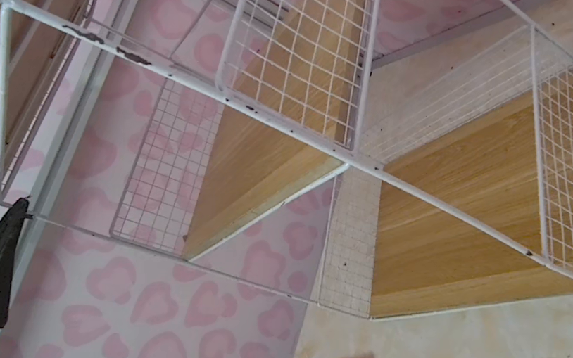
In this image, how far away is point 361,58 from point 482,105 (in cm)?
29.8

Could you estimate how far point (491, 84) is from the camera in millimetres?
512

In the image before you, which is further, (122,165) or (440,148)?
(122,165)

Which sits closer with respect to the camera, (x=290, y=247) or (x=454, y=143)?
(x=454, y=143)

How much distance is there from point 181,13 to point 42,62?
43.8 centimetres

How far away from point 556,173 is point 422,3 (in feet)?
1.095

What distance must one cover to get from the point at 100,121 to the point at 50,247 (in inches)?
6.90

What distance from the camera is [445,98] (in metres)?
0.587

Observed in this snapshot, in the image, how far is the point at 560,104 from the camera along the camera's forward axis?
406mm

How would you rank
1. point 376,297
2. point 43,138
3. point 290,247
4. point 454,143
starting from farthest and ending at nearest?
point 290,247 > point 43,138 > point 376,297 > point 454,143

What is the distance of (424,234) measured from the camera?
0.525 m

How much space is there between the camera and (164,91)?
2.467ft

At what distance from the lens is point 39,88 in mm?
379

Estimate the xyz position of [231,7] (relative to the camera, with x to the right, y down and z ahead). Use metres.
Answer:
(-0.086, -0.264, 0.773)

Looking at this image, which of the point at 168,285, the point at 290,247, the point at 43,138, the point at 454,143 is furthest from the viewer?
the point at 290,247

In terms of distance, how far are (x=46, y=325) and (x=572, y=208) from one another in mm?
665

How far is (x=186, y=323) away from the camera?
767mm

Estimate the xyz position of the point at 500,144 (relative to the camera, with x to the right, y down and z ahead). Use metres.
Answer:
(0.221, -0.033, 0.459)

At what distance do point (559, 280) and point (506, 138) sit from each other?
14.8cm

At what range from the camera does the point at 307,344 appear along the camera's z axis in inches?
27.84

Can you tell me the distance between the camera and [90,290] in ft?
2.353

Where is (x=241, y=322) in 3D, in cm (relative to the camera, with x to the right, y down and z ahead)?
(-6.7, 21.5, 79.8)
